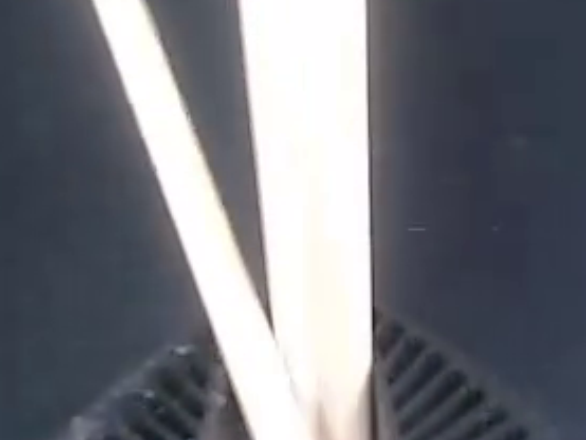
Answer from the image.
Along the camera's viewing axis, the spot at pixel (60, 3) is 20.6 cm out.
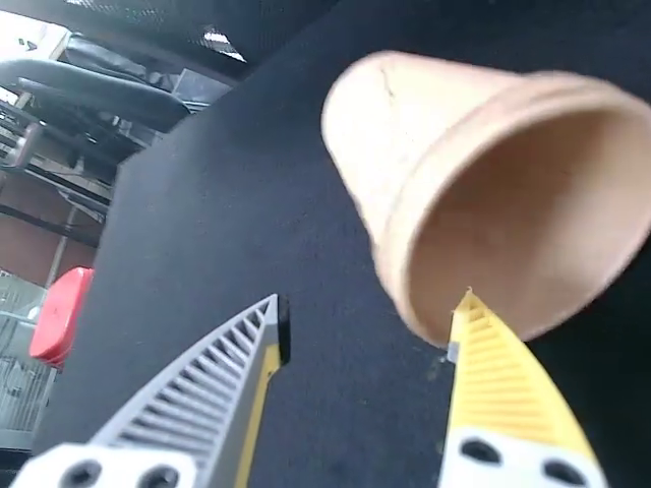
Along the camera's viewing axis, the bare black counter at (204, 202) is 34.8 cm out.
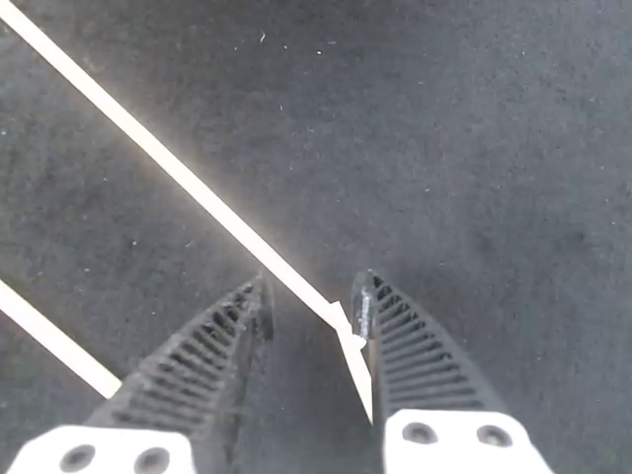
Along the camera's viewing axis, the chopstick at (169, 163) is 16.8 cm out.
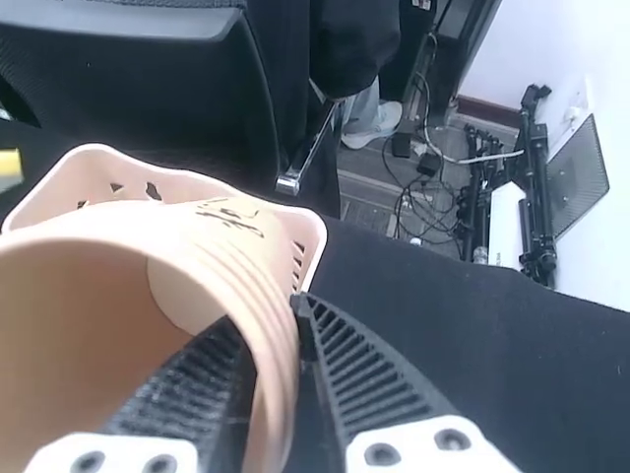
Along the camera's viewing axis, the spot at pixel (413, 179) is 102.5 cm out.
